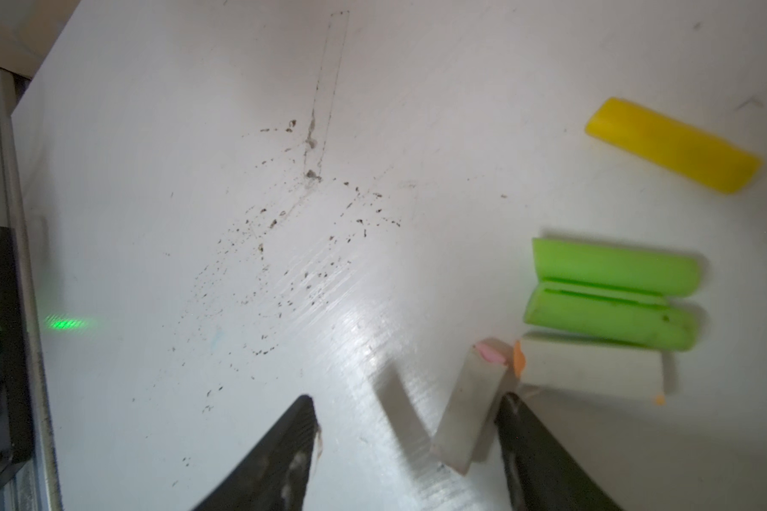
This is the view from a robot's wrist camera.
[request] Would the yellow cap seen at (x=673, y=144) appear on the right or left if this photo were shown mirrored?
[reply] left
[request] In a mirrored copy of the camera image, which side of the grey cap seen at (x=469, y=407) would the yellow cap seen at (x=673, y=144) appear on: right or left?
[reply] left
